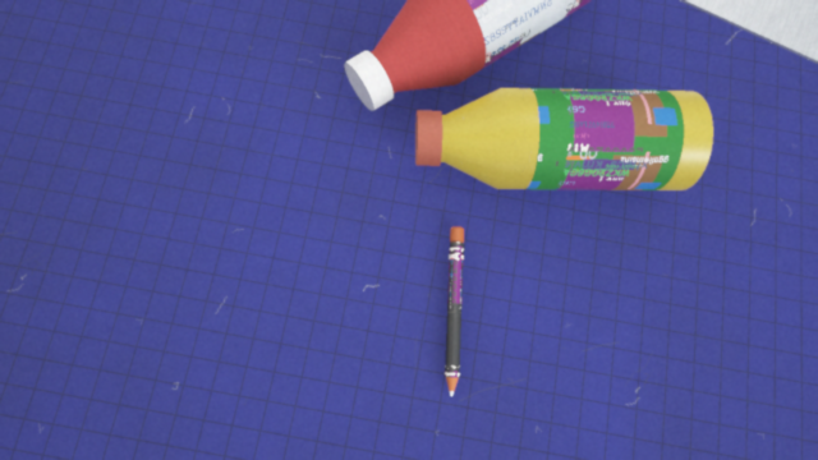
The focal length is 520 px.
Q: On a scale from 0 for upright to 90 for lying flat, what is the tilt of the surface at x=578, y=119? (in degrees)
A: about 89°
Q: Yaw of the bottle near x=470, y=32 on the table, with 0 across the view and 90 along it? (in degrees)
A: about 35°
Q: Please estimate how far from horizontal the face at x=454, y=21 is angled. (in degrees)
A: about 18°
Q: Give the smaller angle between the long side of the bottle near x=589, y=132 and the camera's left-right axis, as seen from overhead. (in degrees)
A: about 0°
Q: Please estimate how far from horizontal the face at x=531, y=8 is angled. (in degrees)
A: about 51°
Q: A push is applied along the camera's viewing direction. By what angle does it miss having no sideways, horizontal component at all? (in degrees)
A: about 14°
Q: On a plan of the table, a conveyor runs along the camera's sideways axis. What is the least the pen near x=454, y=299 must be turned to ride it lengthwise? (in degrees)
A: about 87°
